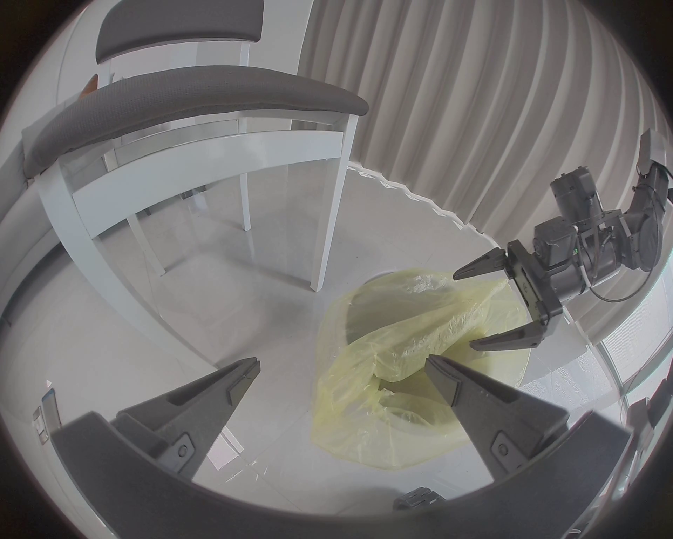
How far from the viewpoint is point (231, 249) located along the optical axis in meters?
0.56

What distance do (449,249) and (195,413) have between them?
3.349 feet

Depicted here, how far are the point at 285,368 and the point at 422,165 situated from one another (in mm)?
1373

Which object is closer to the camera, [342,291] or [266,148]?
[266,148]

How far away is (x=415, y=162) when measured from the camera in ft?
3.70

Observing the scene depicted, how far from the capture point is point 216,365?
12.96 inches

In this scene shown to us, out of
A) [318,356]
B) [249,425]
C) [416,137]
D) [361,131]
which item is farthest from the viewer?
[361,131]

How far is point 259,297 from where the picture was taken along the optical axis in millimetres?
466

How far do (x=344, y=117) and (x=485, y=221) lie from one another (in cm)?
129.0

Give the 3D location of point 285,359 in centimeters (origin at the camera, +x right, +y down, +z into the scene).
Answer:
(-11.4, 19.9, 37.4)

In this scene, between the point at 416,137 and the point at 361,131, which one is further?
the point at 361,131

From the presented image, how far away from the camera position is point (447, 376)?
0.229 ft

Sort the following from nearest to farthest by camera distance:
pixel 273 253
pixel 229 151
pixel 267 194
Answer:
pixel 229 151
pixel 273 253
pixel 267 194

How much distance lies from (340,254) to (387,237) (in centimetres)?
26.9

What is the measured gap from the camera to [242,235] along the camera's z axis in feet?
2.02

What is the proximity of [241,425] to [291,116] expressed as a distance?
1.933 ft

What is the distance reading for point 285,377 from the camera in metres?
0.35

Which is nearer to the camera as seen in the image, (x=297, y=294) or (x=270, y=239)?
(x=297, y=294)

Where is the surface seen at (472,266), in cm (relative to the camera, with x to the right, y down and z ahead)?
(18.5, -0.5, 21.2)

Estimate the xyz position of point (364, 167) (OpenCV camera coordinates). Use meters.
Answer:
(0.230, -0.849, 1.373)

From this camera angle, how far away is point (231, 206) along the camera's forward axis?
28.64 inches

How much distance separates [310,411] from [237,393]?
0.33 metres

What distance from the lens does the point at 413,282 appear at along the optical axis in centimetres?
27.0
